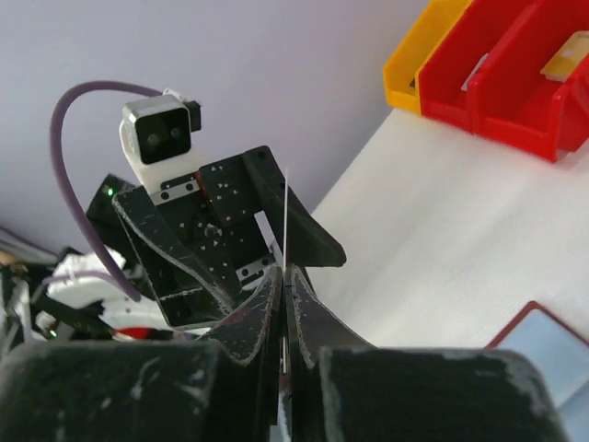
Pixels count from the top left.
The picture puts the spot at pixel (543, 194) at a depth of 0.38 metres.
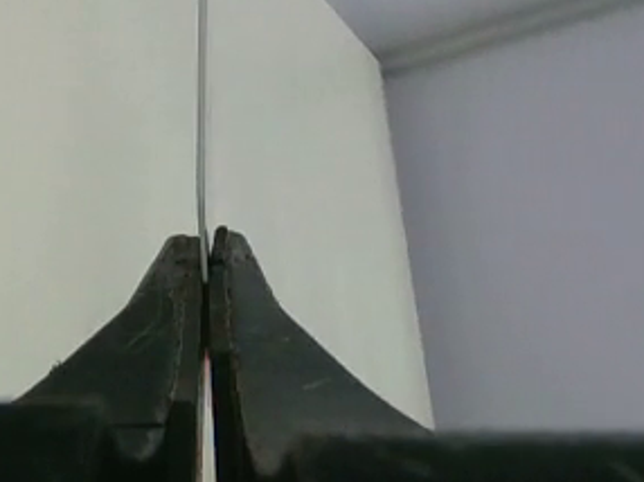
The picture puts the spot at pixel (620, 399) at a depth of 0.89 metres.
